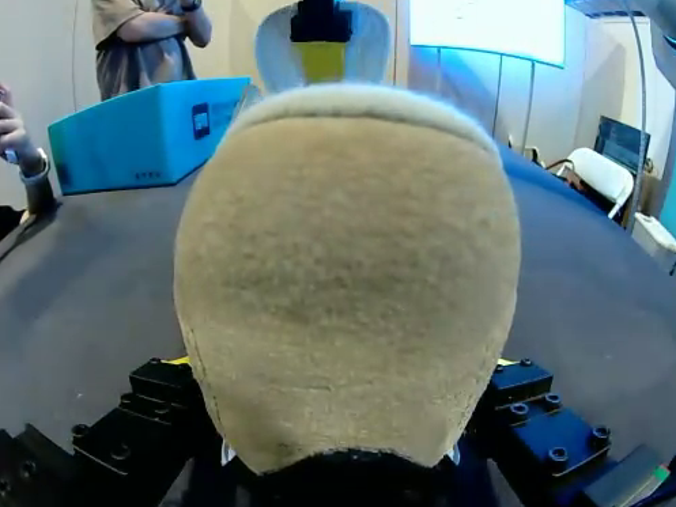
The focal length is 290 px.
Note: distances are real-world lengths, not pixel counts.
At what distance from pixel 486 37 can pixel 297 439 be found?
198.8cm

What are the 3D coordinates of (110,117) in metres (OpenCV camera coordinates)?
(-0.320, -0.184, 0.274)

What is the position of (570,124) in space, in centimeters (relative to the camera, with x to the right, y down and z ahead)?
(186.9, -100.9, 156.6)

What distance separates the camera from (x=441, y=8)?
1.266 meters

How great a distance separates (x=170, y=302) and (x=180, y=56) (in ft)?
3.149

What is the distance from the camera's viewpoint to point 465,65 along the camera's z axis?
160.6cm

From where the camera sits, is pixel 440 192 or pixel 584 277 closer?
pixel 440 192

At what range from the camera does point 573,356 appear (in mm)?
121

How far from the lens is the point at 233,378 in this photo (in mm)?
49

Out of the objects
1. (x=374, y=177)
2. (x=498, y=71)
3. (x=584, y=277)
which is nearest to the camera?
(x=374, y=177)

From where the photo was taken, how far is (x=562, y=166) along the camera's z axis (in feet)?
3.204

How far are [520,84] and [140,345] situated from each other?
2418 millimetres

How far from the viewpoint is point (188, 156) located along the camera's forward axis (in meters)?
0.363

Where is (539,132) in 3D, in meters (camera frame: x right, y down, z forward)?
(1.568, -0.922, 1.689)

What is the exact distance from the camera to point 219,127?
0.450 m

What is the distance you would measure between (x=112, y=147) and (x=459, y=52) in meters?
2.160

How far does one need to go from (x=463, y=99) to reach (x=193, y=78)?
70.92 inches

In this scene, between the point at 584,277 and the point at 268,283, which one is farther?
the point at 584,277

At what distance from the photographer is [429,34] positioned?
142.6 centimetres

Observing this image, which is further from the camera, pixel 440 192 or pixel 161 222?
pixel 161 222

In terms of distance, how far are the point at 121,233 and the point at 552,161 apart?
259.7 centimetres

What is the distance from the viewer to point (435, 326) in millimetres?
46

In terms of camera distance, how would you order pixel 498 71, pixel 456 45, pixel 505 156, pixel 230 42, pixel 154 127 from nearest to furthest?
pixel 154 127 → pixel 505 156 → pixel 456 45 → pixel 498 71 → pixel 230 42
